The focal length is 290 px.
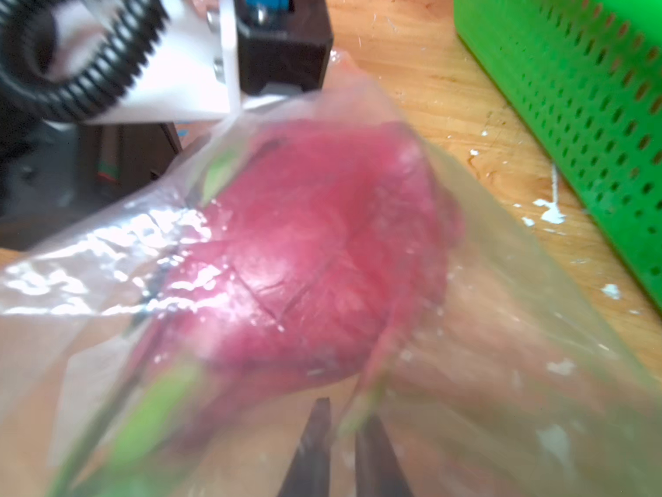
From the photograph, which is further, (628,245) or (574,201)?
(574,201)

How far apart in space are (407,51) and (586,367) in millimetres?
256

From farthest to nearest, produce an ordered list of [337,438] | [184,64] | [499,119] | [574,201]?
1. [499,119]
2. [574,201]
3. [337,438]
4. [184,64]

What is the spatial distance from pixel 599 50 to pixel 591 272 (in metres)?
0.091

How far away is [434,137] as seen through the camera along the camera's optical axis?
0.656ft

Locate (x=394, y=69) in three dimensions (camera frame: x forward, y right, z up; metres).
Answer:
(0.248, 0.054, 0.143)

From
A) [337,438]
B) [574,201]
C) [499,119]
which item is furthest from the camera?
[499,119]

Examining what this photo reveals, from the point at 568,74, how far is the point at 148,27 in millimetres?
166

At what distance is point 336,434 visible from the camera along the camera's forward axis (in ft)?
0.405

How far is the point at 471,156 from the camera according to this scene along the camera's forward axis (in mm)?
186

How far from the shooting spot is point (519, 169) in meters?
0.174

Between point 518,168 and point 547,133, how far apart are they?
22mm

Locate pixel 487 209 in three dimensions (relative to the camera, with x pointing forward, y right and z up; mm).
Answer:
(164, 90, 21)

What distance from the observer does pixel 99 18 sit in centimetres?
9.2

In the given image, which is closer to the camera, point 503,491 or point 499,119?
point 503,491

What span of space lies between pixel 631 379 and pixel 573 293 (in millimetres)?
37

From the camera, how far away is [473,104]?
0.210 meters

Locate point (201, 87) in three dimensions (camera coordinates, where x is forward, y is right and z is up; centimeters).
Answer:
(10.3, -4.4, 5.2)

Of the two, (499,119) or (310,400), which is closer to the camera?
(310,400)

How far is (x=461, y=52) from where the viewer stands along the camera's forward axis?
243 millimetres

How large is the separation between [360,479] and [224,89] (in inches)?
5.68

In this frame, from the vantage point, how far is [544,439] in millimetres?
111

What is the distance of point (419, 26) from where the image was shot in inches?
10.86
